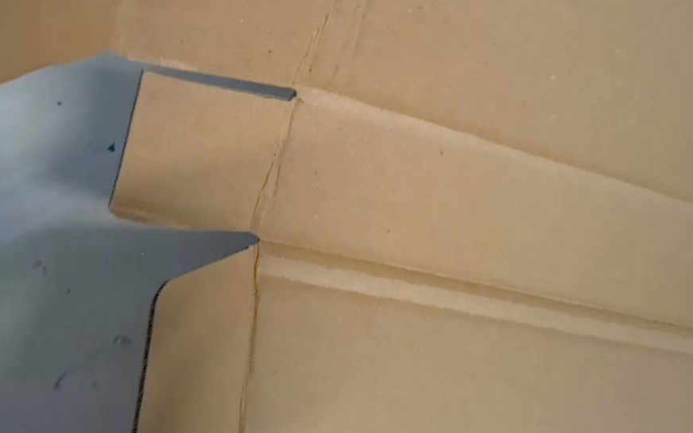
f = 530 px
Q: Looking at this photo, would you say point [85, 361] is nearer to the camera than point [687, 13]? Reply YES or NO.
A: YES
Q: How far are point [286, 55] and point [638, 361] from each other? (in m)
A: 0.212 meters
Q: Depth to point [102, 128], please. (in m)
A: 0.175 meters
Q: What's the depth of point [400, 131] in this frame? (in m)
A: 0.178 meters
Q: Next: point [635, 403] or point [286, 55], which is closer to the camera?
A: Point [286, 55]
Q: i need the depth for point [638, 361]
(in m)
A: 0.268 meters
